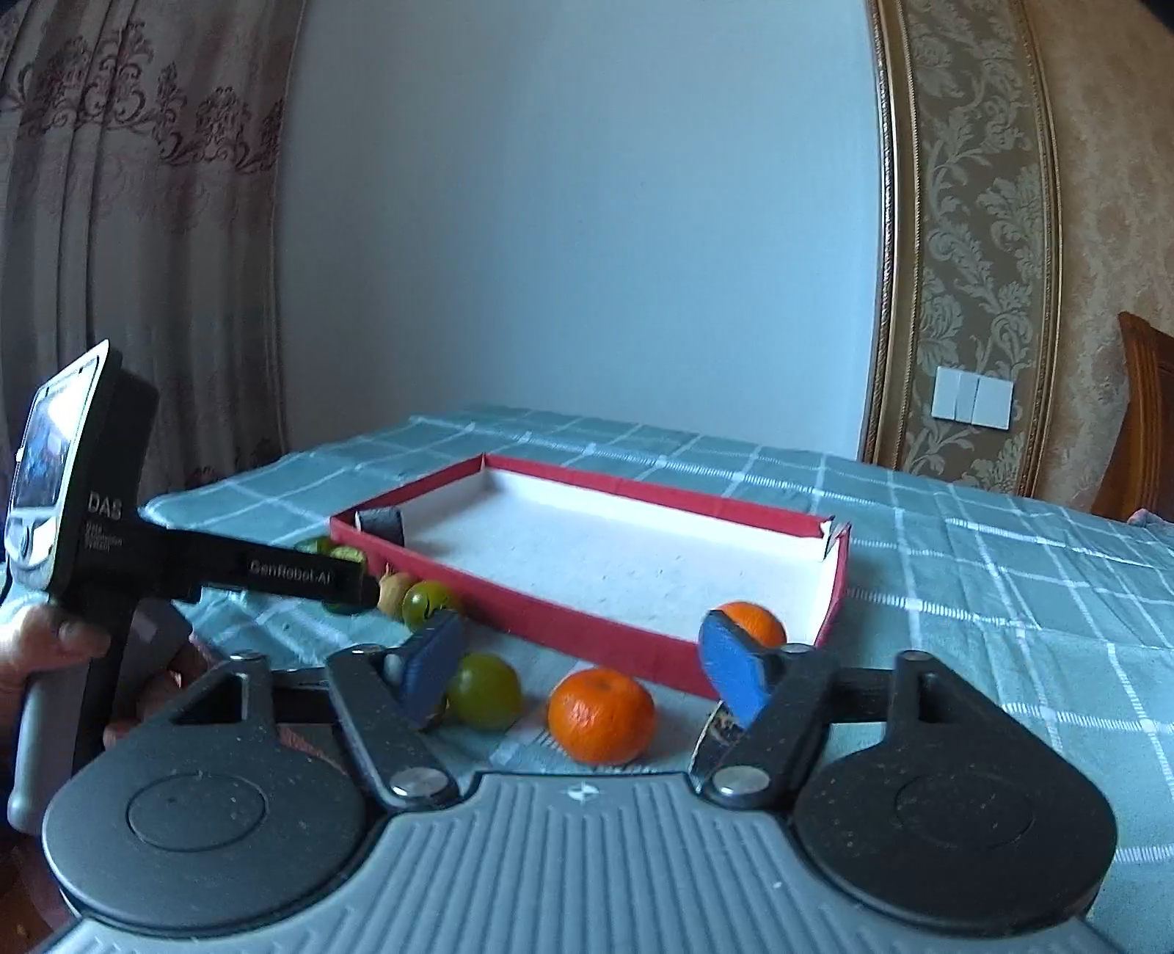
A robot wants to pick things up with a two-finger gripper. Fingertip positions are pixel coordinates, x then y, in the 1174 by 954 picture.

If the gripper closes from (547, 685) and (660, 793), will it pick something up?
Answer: Yes

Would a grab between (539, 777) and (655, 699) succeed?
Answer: Yes

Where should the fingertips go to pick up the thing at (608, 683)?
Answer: [[521, 727], [677, 739]]

